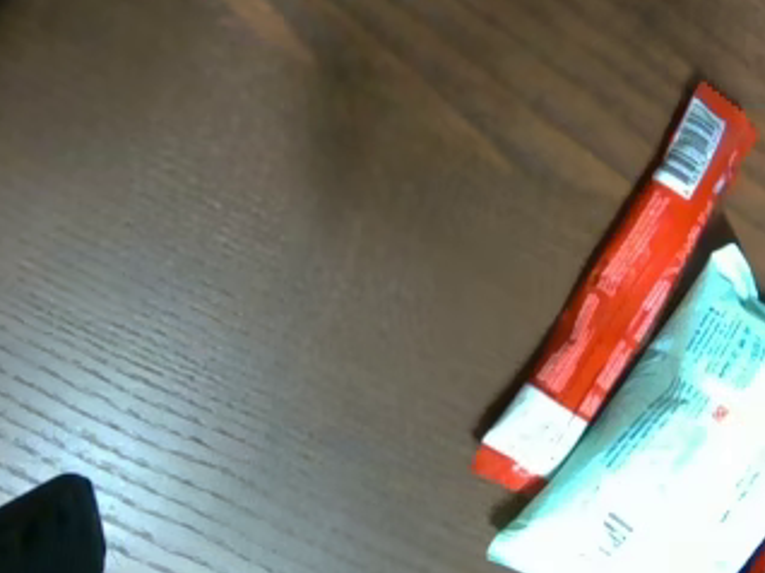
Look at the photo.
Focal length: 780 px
<question>Can you estimate how wide the red snack pouch at (617, 304) actually is?
[a] 3 cm [b] 28 cm [c] 6 cm [d] 13 cm</question>
<answer>a</answer>
<question>Let me know the length of the red snack pouch at (617, 304).
[a] 15 cm [b] 7 cm</question>
<answer>a</answer>
<question>Estimate depth: the red snack pouch at (617, 304).
[a] 17 cm [b] 42 cm [c] 27 cm</question>
<answer>c</answer>
